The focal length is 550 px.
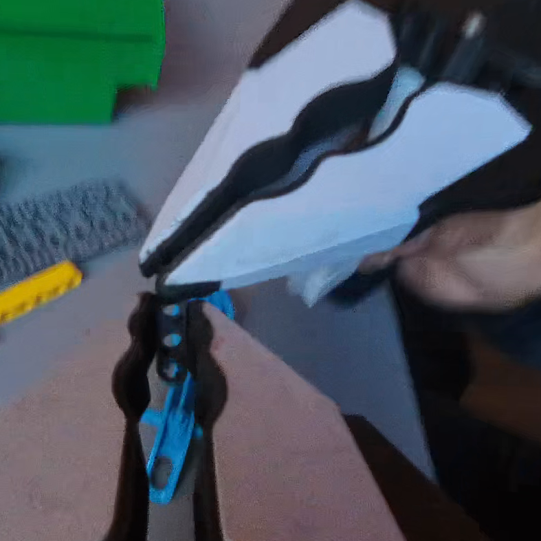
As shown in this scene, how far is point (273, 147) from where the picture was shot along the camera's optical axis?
0.151m

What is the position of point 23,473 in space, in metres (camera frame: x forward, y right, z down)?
(0.074, -0.037, 0.030)

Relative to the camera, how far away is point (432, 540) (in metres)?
0.073

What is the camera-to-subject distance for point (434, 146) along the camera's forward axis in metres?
0.155

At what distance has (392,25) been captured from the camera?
0.604 ft

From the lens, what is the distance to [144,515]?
83 millimetres

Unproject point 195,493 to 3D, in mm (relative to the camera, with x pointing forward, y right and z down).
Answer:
(188, -28, 81)

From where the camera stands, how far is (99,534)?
0.066 m

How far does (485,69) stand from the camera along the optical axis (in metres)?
0.177

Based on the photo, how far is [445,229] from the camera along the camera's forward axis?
20.5 centimetres

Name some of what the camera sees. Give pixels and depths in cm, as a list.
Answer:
- small black holed beam [170,344]: 14.6 cm
